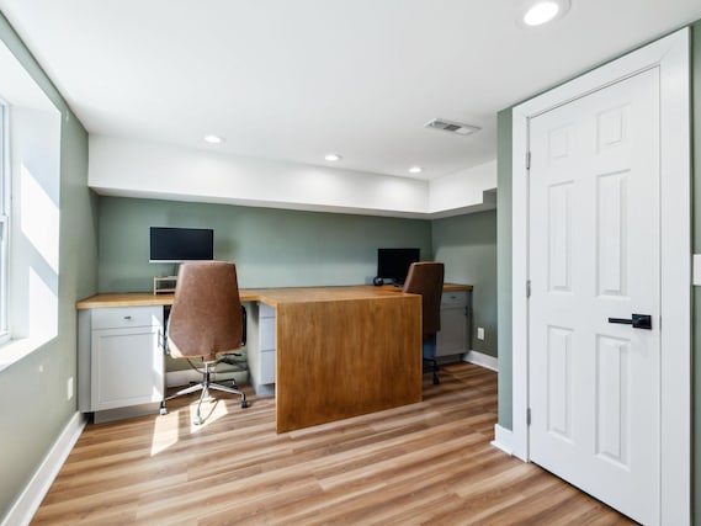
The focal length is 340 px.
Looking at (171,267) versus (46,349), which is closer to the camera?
(46,349)

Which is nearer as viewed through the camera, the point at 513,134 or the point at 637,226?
the point at 637,226

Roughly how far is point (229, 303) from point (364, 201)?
1.87 m

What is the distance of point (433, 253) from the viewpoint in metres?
4.87

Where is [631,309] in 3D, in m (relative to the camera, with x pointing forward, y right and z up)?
(1.62, 1.32, -0.22)

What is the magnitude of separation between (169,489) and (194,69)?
7.26 feet

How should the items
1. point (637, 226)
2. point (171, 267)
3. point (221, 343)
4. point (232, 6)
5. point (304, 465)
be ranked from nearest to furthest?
1. point (232, 6)
2. point (637, 226)
3. point (304, 465)
4. point (221, 343)
5. point (171, 267)

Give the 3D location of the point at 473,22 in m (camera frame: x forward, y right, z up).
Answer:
(1.43, 0.51, 1.01)

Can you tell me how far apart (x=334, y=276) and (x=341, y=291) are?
2.48ft

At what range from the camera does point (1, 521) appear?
1.32m

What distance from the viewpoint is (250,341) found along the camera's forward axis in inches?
133

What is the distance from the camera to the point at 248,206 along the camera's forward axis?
3.62m

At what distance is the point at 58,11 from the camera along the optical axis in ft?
4.41

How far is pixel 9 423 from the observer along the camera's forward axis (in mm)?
1389

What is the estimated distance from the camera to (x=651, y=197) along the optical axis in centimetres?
154

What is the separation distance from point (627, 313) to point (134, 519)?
250 cm

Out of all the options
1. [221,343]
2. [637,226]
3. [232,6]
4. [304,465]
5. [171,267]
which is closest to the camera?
[232,6]

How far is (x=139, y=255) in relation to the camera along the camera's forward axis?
10.4 feet

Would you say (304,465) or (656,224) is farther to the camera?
(304,465)

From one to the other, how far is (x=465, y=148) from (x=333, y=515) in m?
2.82

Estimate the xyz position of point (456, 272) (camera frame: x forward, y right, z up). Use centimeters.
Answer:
(444, 138, -13)

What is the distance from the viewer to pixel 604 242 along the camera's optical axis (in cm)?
171

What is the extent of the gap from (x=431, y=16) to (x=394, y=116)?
38.5 inches
